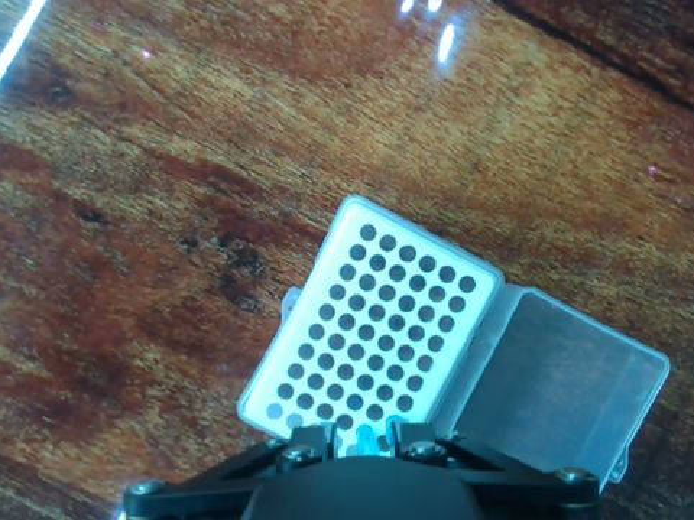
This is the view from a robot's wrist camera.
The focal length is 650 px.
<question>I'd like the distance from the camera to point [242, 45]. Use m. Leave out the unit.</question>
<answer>0.364</answer>
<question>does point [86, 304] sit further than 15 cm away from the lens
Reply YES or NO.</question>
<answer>YES.</answer>
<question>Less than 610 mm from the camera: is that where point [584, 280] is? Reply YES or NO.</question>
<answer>YES.</answer>
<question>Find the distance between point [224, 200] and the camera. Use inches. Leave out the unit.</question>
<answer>14.4</answer>
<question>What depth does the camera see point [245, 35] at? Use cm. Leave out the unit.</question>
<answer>36.4</answer>
